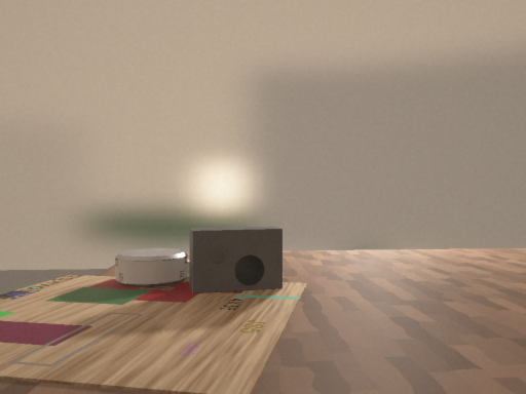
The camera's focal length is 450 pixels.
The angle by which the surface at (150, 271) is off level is 90 degrees.
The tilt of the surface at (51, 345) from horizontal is 0 degrees.
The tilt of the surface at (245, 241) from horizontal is 90 degrees.
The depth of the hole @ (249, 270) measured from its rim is 3 cm.
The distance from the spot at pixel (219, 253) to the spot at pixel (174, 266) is 7 cm.
